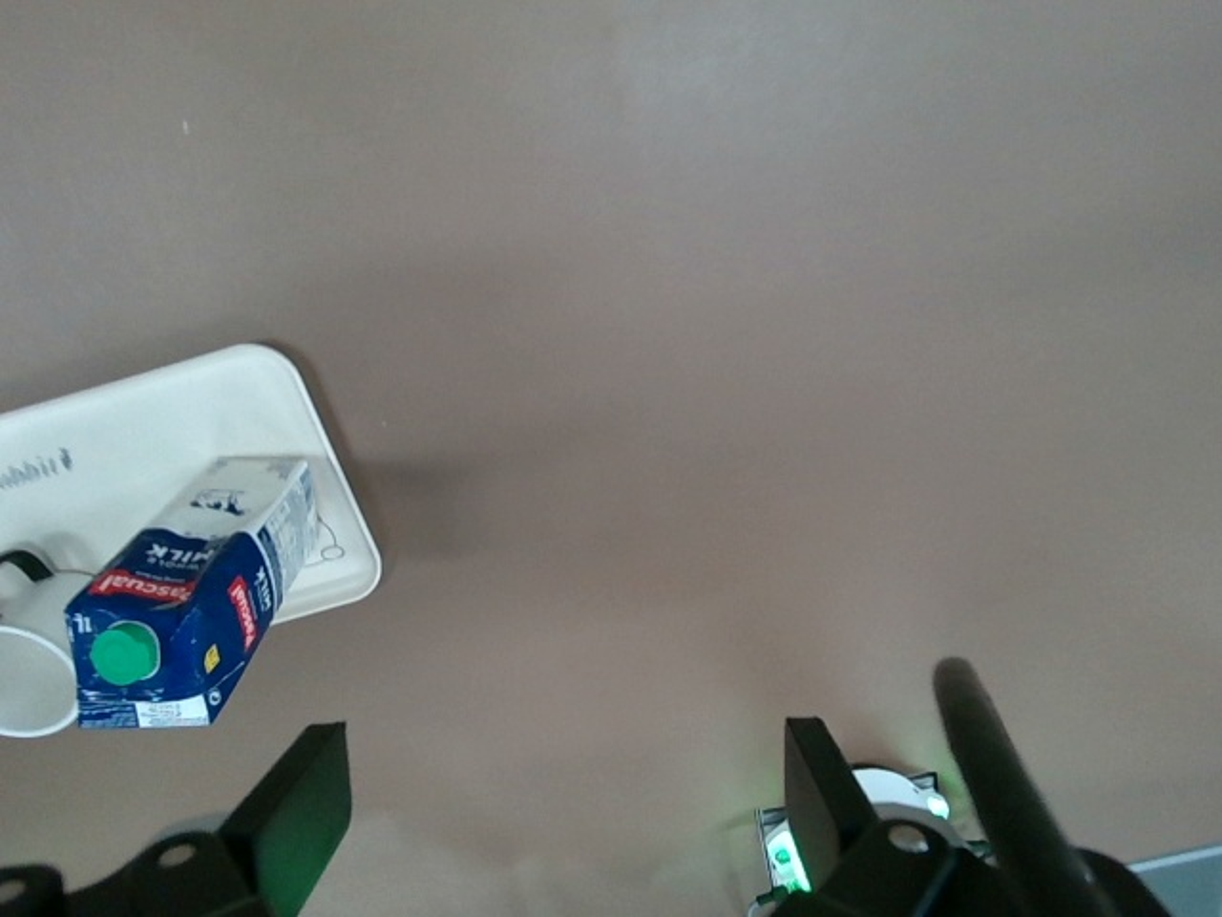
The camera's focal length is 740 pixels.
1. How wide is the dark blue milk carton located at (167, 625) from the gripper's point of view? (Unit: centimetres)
9.4 cm
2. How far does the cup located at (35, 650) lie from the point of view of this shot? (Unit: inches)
21.0 in
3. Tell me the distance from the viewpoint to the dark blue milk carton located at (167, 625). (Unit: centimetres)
38.5 cm
